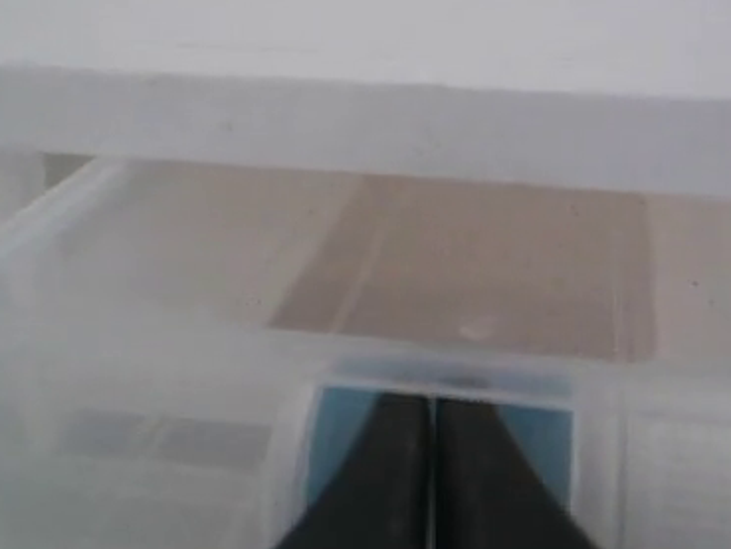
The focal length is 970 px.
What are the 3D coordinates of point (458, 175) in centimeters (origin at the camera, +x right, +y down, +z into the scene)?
(1.6, -1.7, 17.1)

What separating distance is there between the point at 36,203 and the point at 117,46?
0.037 metres

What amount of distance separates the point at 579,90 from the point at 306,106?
0.048m

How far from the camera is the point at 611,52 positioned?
18.8cm

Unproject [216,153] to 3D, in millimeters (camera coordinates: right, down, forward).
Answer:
(-27, -22, 183)

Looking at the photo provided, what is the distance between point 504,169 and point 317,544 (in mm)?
99

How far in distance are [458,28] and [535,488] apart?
0.455 ft

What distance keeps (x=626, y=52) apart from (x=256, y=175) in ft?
0.250

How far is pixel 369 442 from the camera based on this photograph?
0.330 ft

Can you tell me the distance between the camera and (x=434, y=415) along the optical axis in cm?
10.8

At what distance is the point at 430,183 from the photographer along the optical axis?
183 mm

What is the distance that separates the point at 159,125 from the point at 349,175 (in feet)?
0.120

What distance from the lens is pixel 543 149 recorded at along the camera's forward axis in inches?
6.50

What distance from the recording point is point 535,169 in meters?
0.167

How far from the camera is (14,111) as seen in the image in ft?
0.621

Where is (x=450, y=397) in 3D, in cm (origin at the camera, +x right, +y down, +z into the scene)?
(1.0, 1.4, 11.2)

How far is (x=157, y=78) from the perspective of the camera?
7.04 inches

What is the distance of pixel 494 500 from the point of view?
0.291ft
